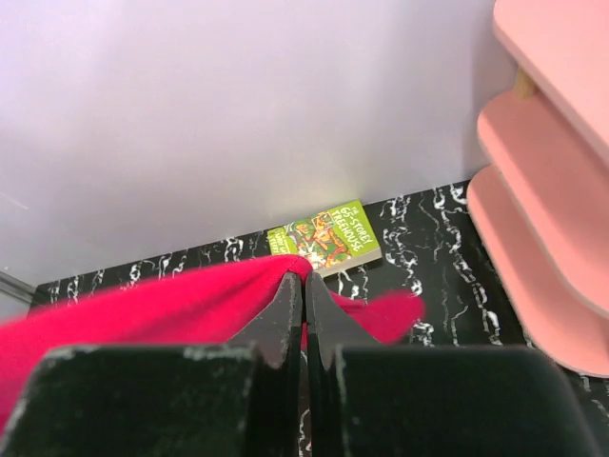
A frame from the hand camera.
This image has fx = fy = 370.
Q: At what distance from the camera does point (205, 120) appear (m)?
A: 0.561 meters
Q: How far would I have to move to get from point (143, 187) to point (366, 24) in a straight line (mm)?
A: 452 millimeters
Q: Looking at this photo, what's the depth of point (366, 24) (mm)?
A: 471 millimeters
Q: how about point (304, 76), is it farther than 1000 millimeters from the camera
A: No
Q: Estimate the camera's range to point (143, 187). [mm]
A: 658 millimeters
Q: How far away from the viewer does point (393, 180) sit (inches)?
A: 28.3 inches
